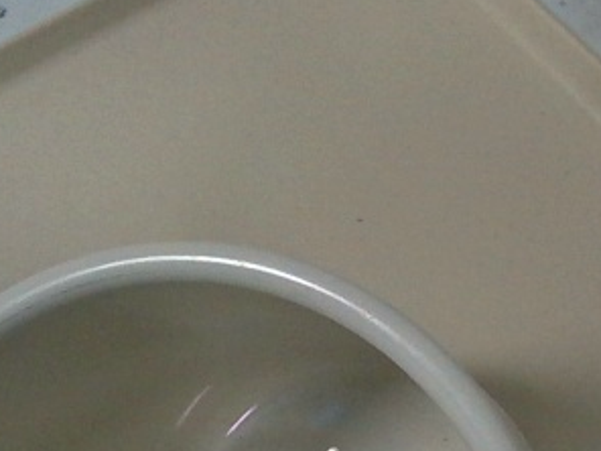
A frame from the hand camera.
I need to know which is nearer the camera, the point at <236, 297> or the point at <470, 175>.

point at <236, 297>

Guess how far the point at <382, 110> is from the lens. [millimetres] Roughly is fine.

255

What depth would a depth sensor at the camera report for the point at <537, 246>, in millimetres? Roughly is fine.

221

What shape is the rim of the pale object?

Curved, like part of a circle

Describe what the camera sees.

A pale, glossy rim curves across the lower part of the view, with shiny reflections inside it. It sits on a plain beige surface with raised edges, like a tray. Small patches of a greyish background show at the top corners.

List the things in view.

A pale round-rimmed dish or bowl, a beige tray-like surface

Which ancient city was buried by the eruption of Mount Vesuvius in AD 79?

Pompeii was buried by the eruption of Mount Vesuvius in AD 79.

